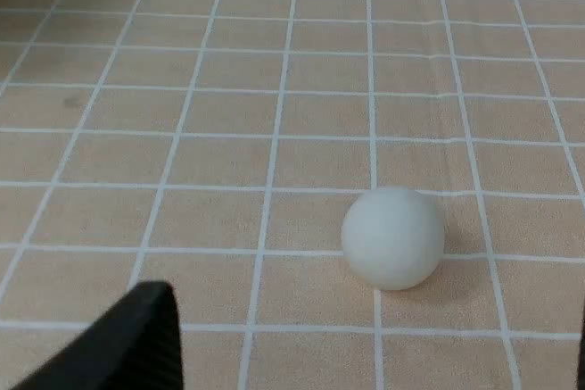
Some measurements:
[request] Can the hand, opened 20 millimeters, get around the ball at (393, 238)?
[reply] No.
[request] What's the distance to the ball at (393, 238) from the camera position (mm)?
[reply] Around 297 millimeters.
